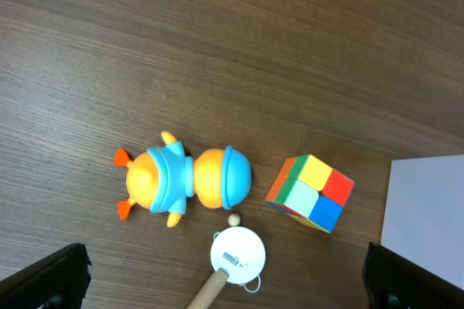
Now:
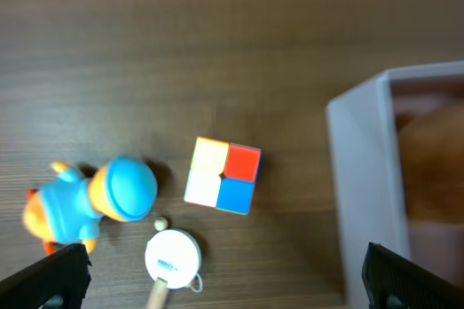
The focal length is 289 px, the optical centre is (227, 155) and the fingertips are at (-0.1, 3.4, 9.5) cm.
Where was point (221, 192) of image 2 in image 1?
[316, 207]
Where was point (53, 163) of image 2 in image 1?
[164, 133]
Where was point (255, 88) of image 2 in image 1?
[340, 127]
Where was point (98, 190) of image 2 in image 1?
[209, 171]
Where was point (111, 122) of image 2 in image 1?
[214, 113]
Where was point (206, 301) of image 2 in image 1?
[248, 303]
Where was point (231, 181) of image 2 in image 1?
[326, 200]
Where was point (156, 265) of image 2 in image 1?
[221, 256]
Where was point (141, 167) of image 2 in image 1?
[247, 162]
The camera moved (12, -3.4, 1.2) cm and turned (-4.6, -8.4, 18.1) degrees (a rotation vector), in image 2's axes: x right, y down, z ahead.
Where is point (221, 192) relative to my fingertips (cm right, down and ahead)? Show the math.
Same point in image 1: (316, 207)
Lens distortion: small
With the camera's turn undone = (316, 207) rotated by (4.6, 8.4, -18.1) degrees = (372, 148)
Parallax in x = 372 - 221 = 151 px
Pixels from centre = 372 - 227 = 145 px
Depth = (focal length × move right - pixels from centre × move ahead) / parallax = (289 × 12 - 145 × 1.2) / 151 = (3468 - 174) / 151 = 3294 / 151 = 21.8 cm
Right of the camera = (x - centre x) × depth / focal length = (221 - 227) × 21.8 / 289 = -0.5 cm
Down from the camera = (y - centre y) × depth / focal length = (192 - 155) × 21.8 / 289 = 2.8 cm
From the fingertips = (right, down, depth) - fingertips = (-0.5, 2.8, 21.8) - (-0.1, 3.4, 9.5) = (-0.4, -0.6, 12.3) cm
Would the fingertips close on that exact spot? no
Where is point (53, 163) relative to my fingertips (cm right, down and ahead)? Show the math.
Same point in image 1: (164, 133)
Lens distortion: small
With the camera's turn undone = (164, 133) rotated by (4.6, 8.4, -18.1) degrees = (199, 124)
Parallax in x = 199 - 53 = 146 px
Pixels from centre = 199 - 227 = -28 px
Depth = (focal length × move right - pixels from centre × move ahead) / parallax = (289 × 12 - (-28) × 1.2) / 146 = (3468 - (-33.6)) / 146 = 3501.6 / 146 = 24.0 cm
Right of the camera ≈ -14.6 cm
Down from the camera ≈ 0.7 cm
From the fingertips = (right, down, depth) - fingertips = (-14.6, 0.7, 24.0) - (-0.1, 3.4, 9.5) = (-14.5, -2.7, 14.5) cm
Would the fingertips close on that exact spot? no
